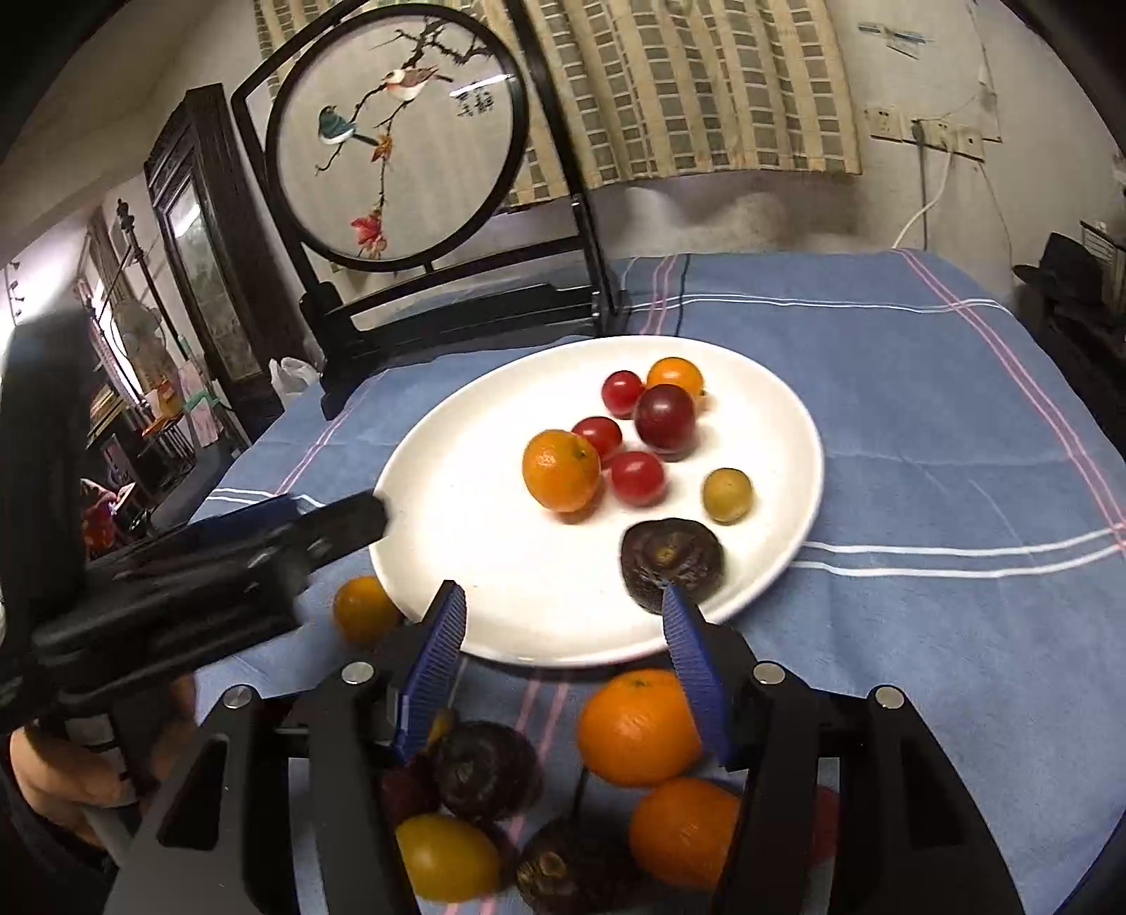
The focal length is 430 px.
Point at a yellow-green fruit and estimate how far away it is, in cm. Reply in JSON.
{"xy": [727, 495], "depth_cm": 19.3}
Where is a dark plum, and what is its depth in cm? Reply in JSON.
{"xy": [666, 417], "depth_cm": 23.0}
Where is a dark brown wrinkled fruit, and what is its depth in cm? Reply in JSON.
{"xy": [671, 562], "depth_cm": 16.9}
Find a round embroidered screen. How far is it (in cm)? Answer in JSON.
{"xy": [395, 141], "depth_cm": 29.3}
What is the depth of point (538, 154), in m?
0.711
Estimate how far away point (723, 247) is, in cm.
88.1
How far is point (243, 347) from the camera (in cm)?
127.2
